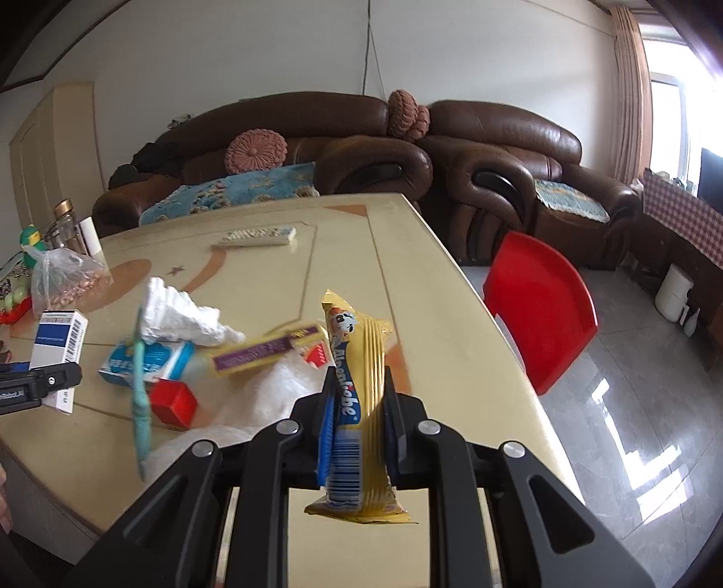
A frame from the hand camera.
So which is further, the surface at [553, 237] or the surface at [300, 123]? the surface at [300, 123]
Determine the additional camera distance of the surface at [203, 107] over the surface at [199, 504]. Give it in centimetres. 134.8 centimeters
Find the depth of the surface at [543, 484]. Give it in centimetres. 4.7 centimeters
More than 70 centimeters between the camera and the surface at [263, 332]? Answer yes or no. no
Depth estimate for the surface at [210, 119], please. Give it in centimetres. 132.4 centimeters
